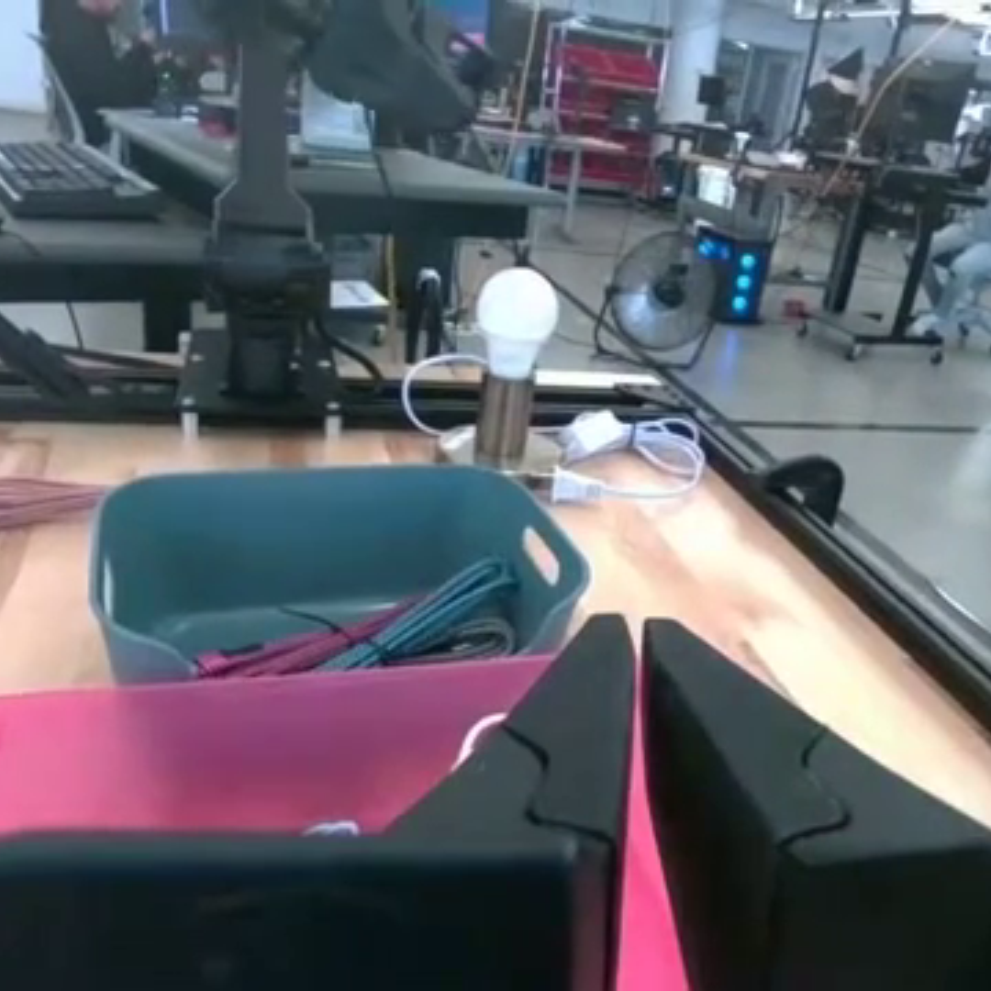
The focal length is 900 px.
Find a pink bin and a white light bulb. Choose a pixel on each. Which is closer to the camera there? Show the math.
Pink bin: at (265, 755), depth: about 32.6 cm
White light bulb: at (516, 301), depth: about 61.5 cm
Depths: 32.6 < 61.5
Closer to the camera: pink bin
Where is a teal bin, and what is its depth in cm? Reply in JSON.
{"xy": [229, 549], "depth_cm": 45.5}
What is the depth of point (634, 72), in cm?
440.1
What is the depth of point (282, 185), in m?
0.63
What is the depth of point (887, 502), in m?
2.87
